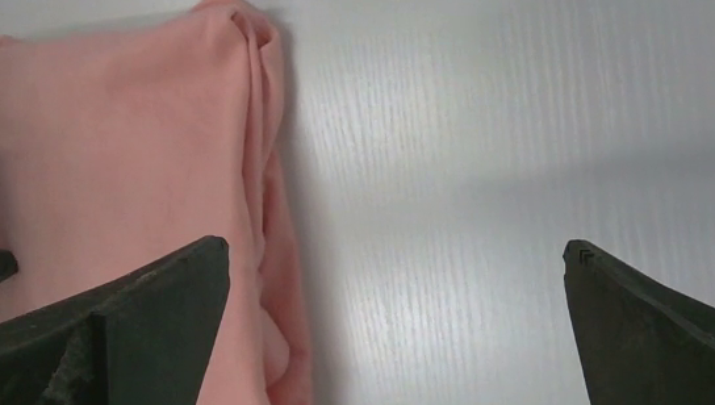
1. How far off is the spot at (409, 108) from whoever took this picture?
25.6 centimeters
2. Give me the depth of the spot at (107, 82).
30.5 centimeters
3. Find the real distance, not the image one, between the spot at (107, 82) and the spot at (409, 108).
16.1 centimeters
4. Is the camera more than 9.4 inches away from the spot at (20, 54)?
Yes
